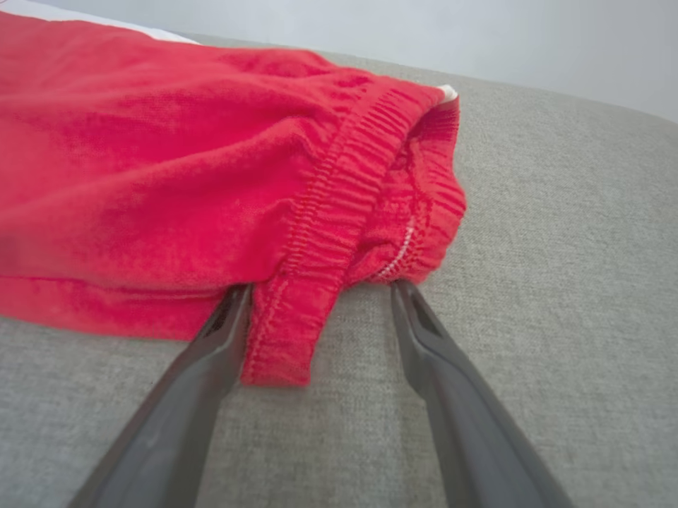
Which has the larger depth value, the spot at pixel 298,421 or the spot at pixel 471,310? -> the spot at pixel 471,310
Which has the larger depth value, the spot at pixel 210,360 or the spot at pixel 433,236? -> the spot at pixel 433,236
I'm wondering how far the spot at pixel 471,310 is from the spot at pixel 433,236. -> 3.0 cm
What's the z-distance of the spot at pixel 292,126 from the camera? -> 9.3 cm
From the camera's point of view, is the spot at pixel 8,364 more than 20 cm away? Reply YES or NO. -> NO
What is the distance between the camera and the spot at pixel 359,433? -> 8.7 cm
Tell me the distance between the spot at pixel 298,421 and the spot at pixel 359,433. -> 1.6 cm
